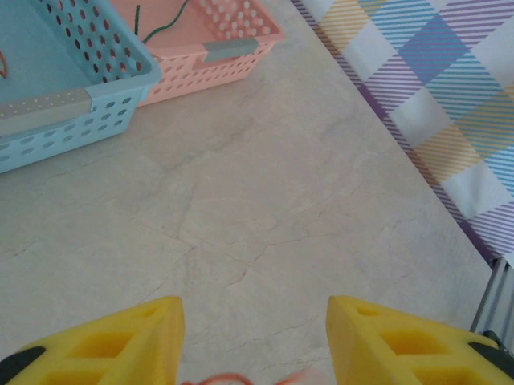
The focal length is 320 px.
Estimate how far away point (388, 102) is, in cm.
65.8
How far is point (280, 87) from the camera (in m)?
0.477
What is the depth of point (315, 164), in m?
0.429
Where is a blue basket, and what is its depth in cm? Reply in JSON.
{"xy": [81, 75], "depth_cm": 29.7}
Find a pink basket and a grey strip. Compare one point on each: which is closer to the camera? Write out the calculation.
Pink basket: at (230, 47), depth ≈ 30.9 cm
Grey strip: at (27, 114), depth ≈ 17.3 cm
Compare the depths: 17.3 < 30.9
Closer to the camera: grey strip
